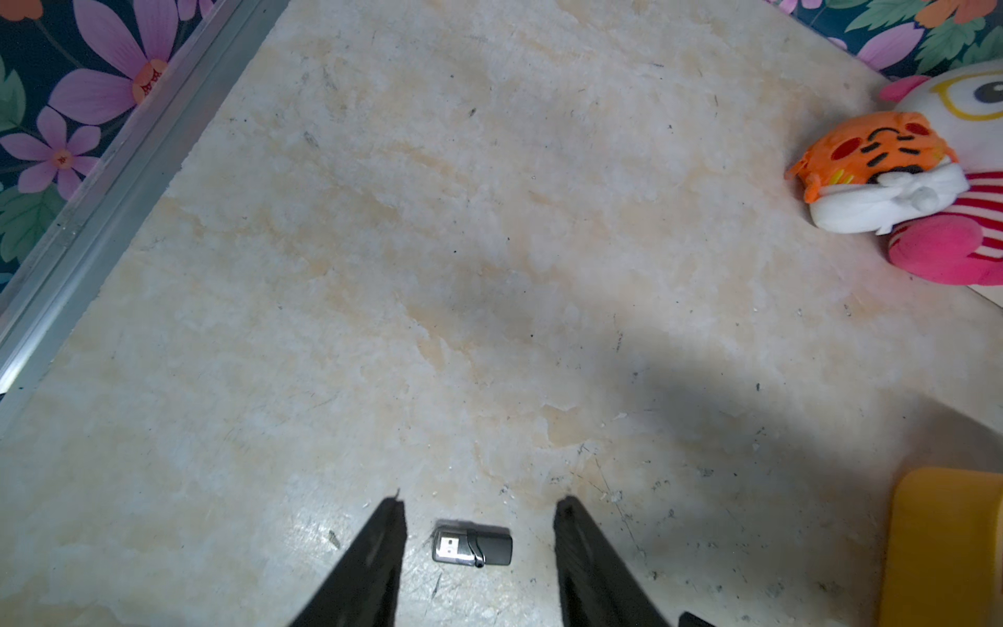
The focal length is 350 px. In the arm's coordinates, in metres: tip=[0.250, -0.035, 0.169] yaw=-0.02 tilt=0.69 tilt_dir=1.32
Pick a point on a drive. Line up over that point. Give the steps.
Drive: at (471, 544)
Going straight down, the gripper lands at: (447, 436)
Error right in the image ≈ 0.017 m
Error up in the image ≈ -0.065 m
Image right, in the arm's axes = (cos(yaw), sin(yaw)) = (cos(-0.02), sin(-0.02)) = (1.000, -0.020)
Image up, in the arm's axes = (-sin(yaw), cos(yaw)) = (0.020, 1.000)
Move = error right × image right + error up × image up = 0.017 × (1.000, -0.020) + (-0.065) × (0.020, 1.000) = (0.016, -0.065) m
New position = tip + move = (0.250, -0.035) + (0.016, -0.065) = (0.266, -0.100) m
Length of the move = √(0.016² + (-0.065)²) = 0.067 m
Lined up to begin with (within 0.02 m)? 0.067 ≥ 0.02, so no
